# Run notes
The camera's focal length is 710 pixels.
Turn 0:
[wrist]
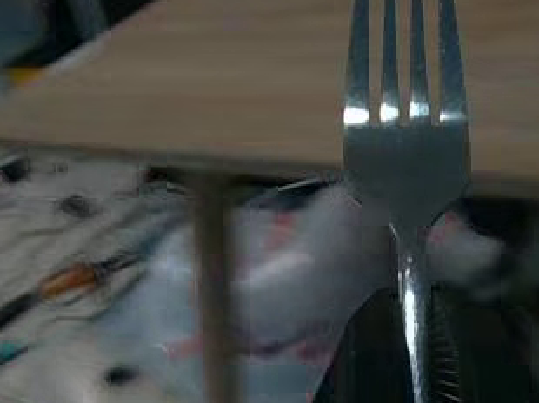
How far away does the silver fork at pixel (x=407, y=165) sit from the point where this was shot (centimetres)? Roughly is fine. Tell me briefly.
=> 12 cm.
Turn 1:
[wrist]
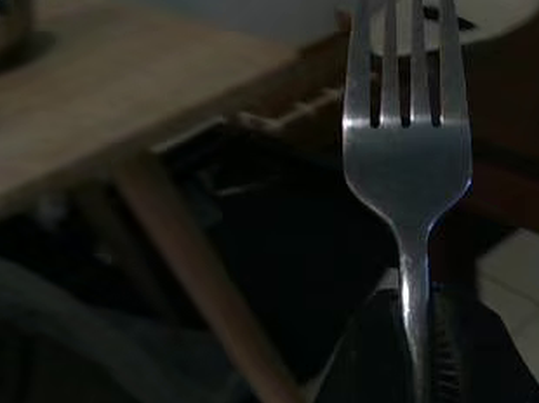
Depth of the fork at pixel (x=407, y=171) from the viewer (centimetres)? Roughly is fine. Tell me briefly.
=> Maybe 11 cm.
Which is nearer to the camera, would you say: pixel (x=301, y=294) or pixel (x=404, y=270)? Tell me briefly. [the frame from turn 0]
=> Pixel (x=404, y=270), it seems.
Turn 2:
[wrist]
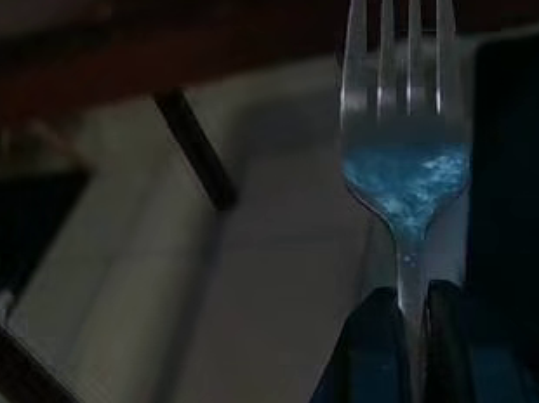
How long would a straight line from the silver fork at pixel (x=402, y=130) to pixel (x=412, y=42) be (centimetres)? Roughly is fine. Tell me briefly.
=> 2 cm
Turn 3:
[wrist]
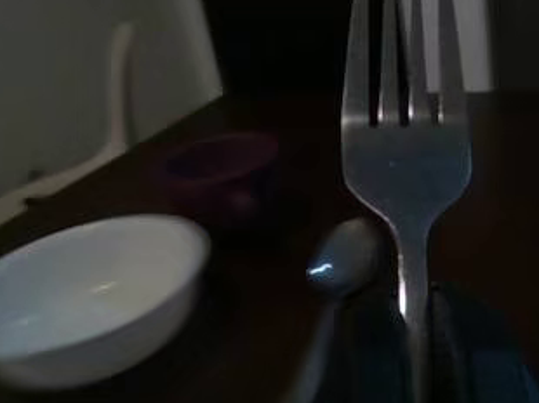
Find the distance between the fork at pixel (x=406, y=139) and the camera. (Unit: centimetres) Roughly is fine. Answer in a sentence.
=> It's roughly 12 cm from the lens.
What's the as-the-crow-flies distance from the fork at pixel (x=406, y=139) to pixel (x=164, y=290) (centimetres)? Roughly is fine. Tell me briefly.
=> Somewhere around 37 cm.
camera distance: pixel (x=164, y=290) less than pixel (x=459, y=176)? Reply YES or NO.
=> NO
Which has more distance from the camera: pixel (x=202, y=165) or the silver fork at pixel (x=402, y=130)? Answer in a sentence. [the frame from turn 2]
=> Pixel (x=202, y=165) is further away.
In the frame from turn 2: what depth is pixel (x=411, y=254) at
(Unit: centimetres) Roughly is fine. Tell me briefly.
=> Estimated at 11 cm.
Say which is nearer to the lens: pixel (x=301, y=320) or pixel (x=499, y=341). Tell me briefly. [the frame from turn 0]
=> Pixel (x=499, y=341), by the look of it.
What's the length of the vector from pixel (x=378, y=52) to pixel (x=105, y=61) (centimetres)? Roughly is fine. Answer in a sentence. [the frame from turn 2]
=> The distance is about 39 cm.
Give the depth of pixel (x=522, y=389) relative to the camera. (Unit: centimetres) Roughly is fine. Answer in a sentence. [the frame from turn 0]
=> The depth is 8 cm.
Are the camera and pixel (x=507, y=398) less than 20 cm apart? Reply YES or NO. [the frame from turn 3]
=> YES
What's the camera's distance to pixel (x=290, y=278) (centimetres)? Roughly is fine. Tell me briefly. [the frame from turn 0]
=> 103 cm, roughly.
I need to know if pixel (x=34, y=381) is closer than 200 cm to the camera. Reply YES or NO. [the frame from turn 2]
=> YES
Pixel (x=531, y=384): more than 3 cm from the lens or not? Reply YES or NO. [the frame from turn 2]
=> YES
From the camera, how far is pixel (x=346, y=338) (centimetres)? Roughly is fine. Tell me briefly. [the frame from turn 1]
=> Roughly 9 cm from the viewpoint.
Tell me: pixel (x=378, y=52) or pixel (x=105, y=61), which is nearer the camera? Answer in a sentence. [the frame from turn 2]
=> Pretty sure it's pixel (x=378, y=52).
